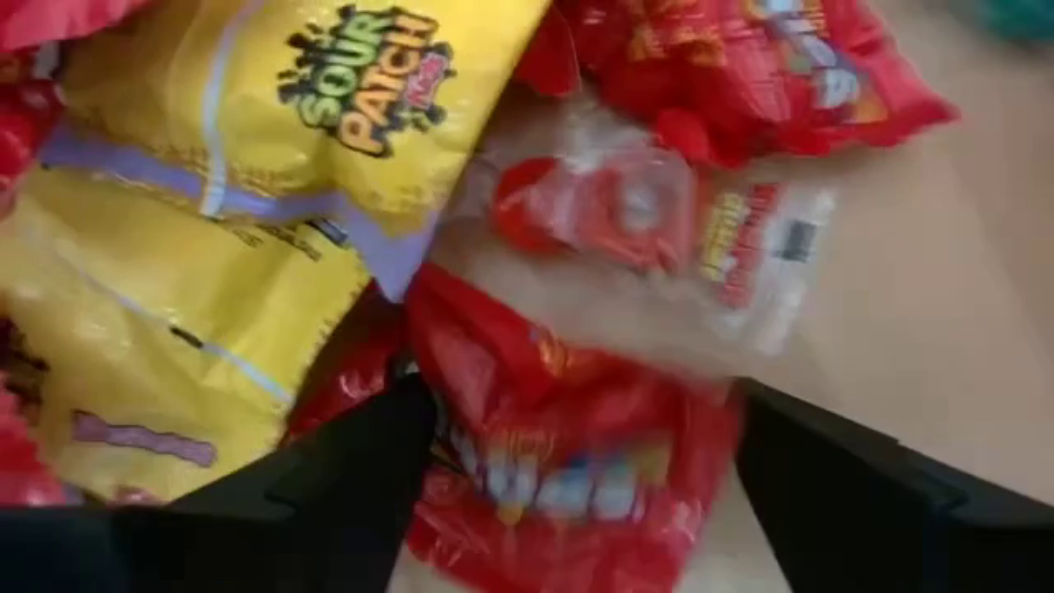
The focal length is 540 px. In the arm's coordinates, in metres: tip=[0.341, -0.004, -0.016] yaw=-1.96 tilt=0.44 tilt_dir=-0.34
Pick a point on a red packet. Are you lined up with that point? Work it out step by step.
Red packet: at (560, 453)
Spot straight below the gripper: (581, 391)
Offset right in the picture: about -0.005 m
Offset up in the picture: about -0.010 m
Picture right, in the arm's axes = (cos(yaw), sin(yaw)) = (cos(-1.96), sin(-1.96)) = (-0.379, -0.925)
Picture up, in the arm's axes = (-sin(yaw), cos(yaw)) = (0.925, -0.379)
Move = offset right * picture right + offset up * picture up = -0.005 * (-0.379, -0.925) + (-0.010) * (0.925, -0.379) = (-0.007, 0.008) m
Target = tip + move = (0.341, -0.004) + (-0.007, 0.008) = (0.334, 0.004) m
Length of the move = sqrt((-0.007)^2 + 0.008^2) = 0.011 m
Lined up (within 0.02 m)? 0.011 < 0.02, so yes
